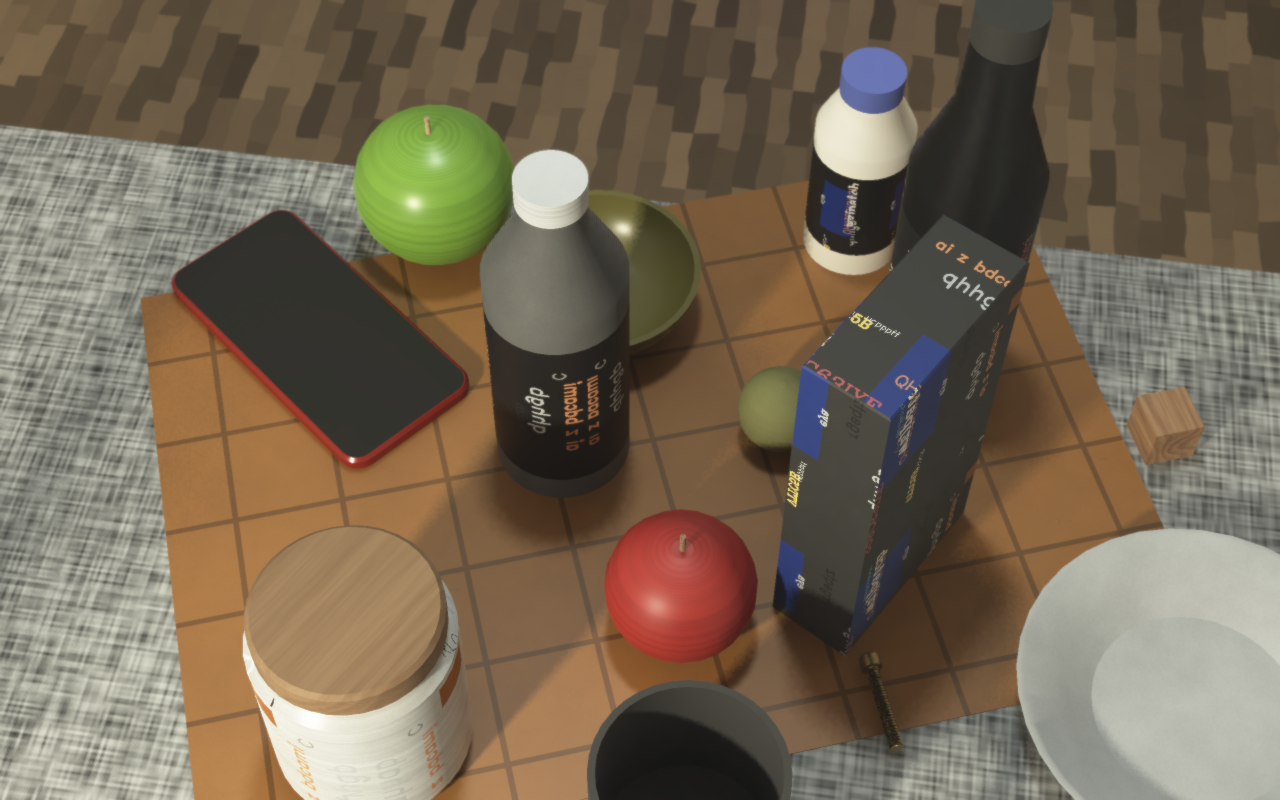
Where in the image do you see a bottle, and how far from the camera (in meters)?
(557, 333), 0.782 meters

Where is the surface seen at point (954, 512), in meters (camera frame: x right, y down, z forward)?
(0.142, 0.051, 0.862)

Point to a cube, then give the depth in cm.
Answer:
(1165, 425), 88.0 cm

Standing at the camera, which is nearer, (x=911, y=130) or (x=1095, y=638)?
(x=1095, y=638)

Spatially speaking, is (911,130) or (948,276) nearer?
(948,276)

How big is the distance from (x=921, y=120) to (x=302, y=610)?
1352 millimetres

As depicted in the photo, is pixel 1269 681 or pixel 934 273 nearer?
pixel 934 273

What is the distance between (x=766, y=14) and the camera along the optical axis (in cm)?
204.8

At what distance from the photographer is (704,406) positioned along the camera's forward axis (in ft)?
2.997

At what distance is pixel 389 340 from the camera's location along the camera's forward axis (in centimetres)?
92.6

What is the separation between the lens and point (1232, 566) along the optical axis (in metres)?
0.844

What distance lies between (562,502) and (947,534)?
0.580ft

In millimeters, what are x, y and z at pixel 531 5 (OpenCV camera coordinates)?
(-116, -423, 2054)

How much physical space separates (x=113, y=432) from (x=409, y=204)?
6.94 inches

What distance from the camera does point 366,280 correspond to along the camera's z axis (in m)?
0.949

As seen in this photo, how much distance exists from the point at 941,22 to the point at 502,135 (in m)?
0.490

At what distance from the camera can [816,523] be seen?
77.4cm

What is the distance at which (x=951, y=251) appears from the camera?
2.413 ft

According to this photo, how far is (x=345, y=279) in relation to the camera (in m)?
0.947
